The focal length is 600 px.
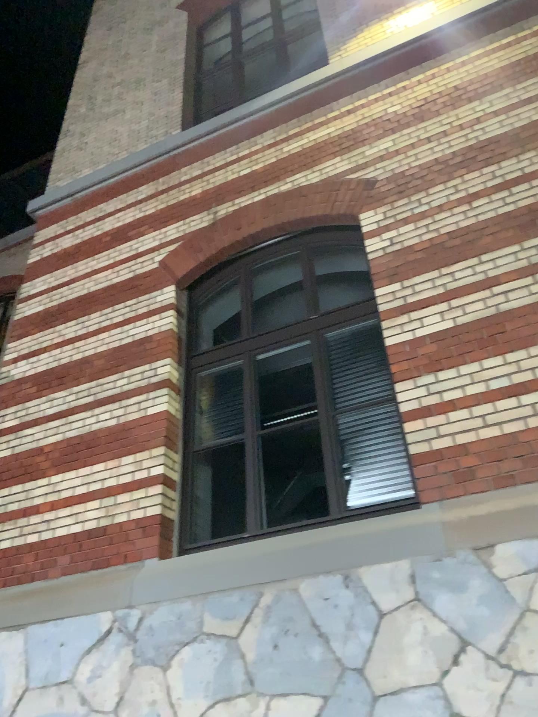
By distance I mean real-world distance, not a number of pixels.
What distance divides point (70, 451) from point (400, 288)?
2.78 meters

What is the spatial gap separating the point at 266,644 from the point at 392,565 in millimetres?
779

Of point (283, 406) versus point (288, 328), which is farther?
point (288, 328)

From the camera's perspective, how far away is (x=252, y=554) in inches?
133

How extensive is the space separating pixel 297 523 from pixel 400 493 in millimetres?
702

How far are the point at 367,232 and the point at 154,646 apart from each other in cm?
316

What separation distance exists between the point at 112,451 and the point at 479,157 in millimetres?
3499

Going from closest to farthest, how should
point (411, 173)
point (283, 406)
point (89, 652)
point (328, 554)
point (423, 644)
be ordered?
point (423, 644) < point (328, 554) < point (89, 652) < point (283, 406) < point (411, 173)

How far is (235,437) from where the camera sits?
14.5 ft

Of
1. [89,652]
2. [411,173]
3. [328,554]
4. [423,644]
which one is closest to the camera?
[423,644]

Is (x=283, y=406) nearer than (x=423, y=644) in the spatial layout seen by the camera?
No

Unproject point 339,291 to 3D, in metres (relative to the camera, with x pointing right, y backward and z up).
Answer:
(0.56, -4.67, 0.47)

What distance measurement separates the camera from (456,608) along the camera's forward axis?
2822 millimetres

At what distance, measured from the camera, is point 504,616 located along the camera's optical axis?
272cm

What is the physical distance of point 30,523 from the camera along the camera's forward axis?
172 inches

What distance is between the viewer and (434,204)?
4363 millimetres

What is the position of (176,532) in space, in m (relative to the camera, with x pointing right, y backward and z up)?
(-0.70, -4.58, -1.39)

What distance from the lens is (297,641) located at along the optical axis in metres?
3.05

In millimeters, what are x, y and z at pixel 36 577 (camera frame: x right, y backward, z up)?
(-1597, -4113, -1559)

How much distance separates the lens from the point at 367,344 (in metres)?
4.33

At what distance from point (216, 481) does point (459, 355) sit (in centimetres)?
204

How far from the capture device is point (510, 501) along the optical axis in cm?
297

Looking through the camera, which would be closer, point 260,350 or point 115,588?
point 115,588
